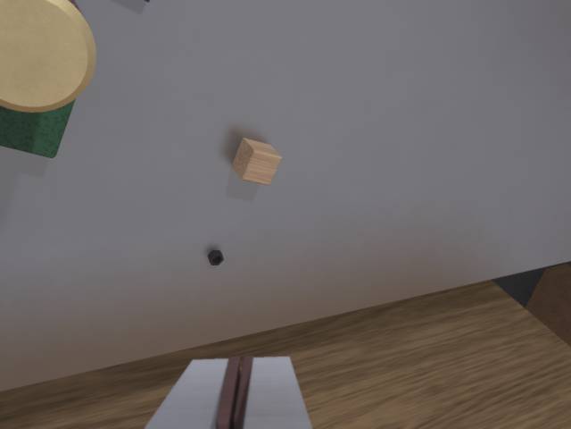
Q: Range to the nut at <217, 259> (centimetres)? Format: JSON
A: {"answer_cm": 48.0}
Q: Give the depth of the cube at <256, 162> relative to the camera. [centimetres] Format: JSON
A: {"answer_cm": 41.1}
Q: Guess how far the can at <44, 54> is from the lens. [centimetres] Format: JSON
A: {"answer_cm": 20.8}
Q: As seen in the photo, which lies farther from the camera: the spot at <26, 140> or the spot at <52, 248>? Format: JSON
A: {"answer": "spot at <52, 248>"}
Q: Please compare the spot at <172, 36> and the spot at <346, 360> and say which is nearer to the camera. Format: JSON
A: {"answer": "spot at <172, 36>"}
